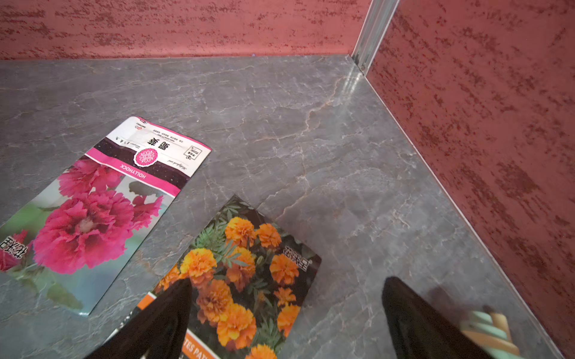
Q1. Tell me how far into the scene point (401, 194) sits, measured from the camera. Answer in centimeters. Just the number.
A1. 25.6

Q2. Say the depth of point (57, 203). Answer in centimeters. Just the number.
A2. 19.1

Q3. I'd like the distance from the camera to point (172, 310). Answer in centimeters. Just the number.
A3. 8.0

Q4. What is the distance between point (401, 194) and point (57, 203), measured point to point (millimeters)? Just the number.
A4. 371

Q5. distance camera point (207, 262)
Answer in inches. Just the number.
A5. 7.1

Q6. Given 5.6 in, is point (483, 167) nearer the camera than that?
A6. nope

